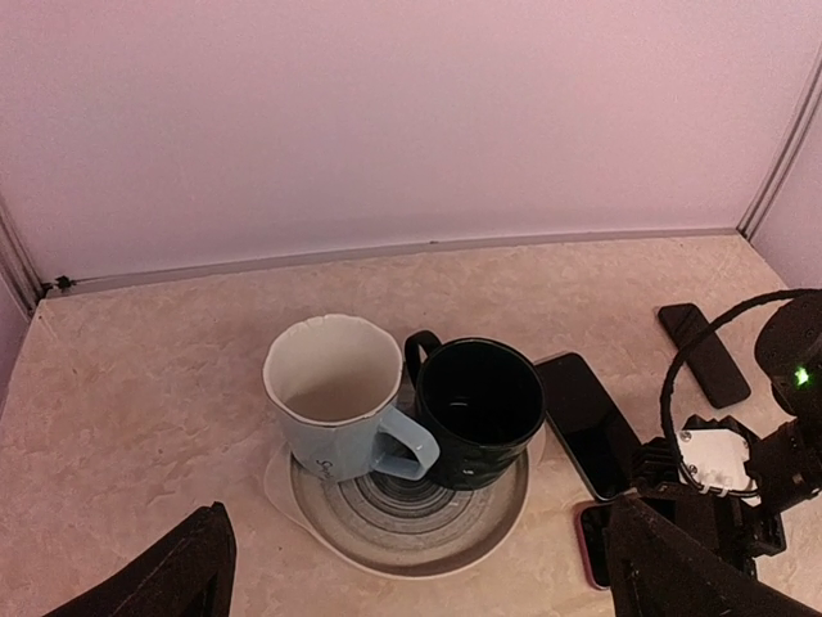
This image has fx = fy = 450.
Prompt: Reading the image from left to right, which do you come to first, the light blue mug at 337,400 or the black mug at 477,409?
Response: the light blue mug

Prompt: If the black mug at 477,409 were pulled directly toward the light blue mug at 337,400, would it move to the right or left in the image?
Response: left

